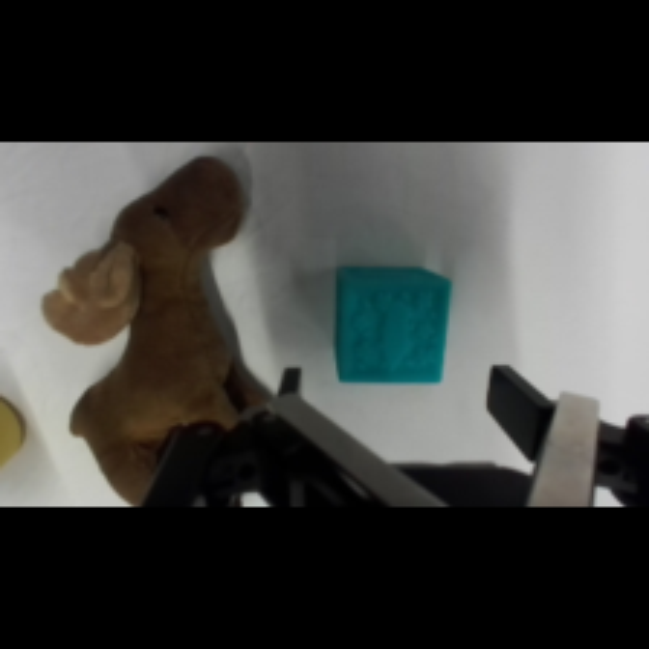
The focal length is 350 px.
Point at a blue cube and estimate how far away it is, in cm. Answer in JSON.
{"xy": [392, 323], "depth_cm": 16.9}
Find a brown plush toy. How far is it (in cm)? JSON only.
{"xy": [178, 369], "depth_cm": 17.9}
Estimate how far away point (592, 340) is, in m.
0.23
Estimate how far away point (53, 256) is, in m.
0.21
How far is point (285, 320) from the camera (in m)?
0.22
